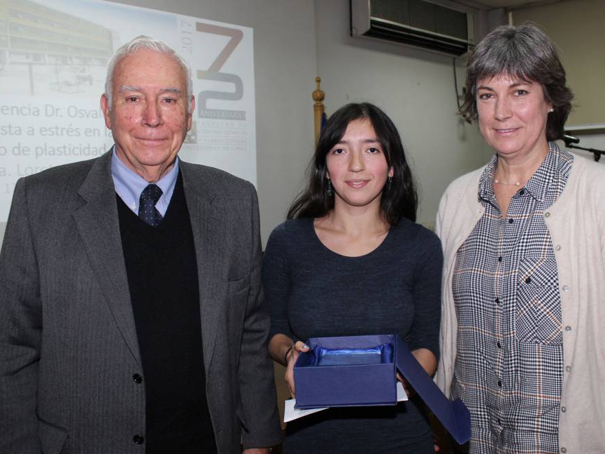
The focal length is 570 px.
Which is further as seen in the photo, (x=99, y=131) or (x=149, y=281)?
(x=99, y=131)

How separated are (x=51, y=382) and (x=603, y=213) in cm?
127

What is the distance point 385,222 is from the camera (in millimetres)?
1638

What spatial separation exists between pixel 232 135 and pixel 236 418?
274cm

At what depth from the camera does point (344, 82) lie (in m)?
4.95

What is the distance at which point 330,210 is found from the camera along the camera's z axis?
5.59ft

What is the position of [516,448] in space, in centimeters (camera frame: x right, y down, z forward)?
(51, 53, 134)

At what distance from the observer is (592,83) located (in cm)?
559

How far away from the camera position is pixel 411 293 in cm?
153

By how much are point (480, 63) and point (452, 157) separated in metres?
4.84

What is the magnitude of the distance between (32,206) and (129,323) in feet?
1.04

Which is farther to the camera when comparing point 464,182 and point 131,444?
point 464,182

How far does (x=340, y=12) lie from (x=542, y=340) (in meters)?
4.16

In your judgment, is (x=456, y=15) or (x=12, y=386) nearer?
(x=12, y=386)

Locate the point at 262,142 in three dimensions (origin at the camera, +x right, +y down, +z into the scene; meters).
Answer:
(-0.28, -0.60, 4.06)

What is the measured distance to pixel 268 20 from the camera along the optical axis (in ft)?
13.3

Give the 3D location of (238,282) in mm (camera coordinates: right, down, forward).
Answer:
(-148, 129, 1319)

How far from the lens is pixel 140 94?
1249 millimetres

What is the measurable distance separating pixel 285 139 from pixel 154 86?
2.98 m

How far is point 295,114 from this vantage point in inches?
168

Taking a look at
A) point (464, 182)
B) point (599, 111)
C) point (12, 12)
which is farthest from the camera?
point (599, 111)

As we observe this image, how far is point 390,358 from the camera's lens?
3.90 feet

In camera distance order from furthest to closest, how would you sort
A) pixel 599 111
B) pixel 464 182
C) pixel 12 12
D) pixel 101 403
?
pixel 599 111 → pixel 12 12 → pixel 464 182 → pixel 101 403
